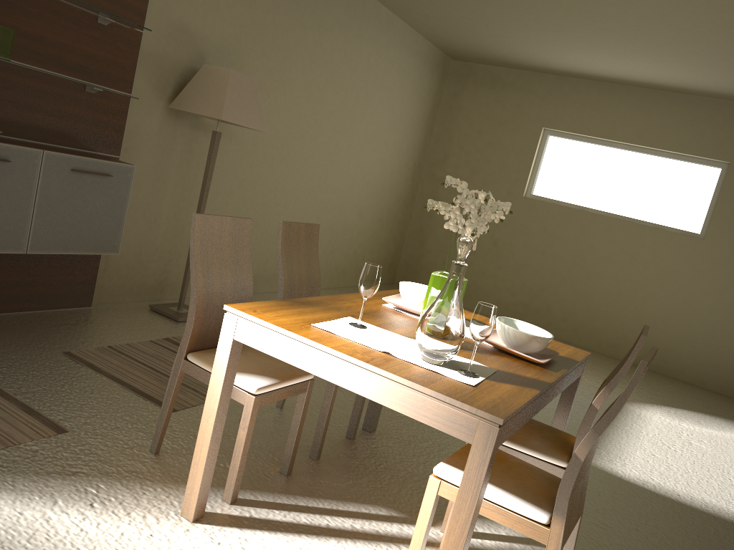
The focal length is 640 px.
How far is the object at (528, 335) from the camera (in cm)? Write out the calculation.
Edges: (497, 318), (552, 339)
True span ≈ 23.7 cm
Span in pixels = √((552 − 497)² + (339 − 318)²) = 59 px
Depth = focal length × true span ÷ span in pixels = 640 × 23.7 ÷ 59 = 257.1 cm
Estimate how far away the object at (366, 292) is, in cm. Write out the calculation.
Edges: (373, 263), (359, 328)
True span ≈ 23.7 cm
Span in pixels = √((373 − 359)² + (328 − 263)²) = 66 px
Depth = focal length × true span ÷ span in pixels = 640 × 23.7 ÷ 66 = 229.8 cm
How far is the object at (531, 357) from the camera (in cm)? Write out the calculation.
Edges: (489, 337), (552, 359)
True span ≈ 26.7 cm
Span in pixels = √((552 − 489)² + (359 − 337)²) = 67 px
Depth = focal length × true span ÷ span in pixels = 640 × 26.7 ÷ 67 = 255.0 cm
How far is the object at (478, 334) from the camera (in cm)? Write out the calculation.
Edges: (489, 303), (465, 375)
True span ≈ 24.2 cm
Span in pixels = √((489 − 465)² + (375 − 303)²) = 76 px
Depth = focal length × true span ÷ span in pixels = 640 × 24.2 ÷ 76 = 203.8 cm
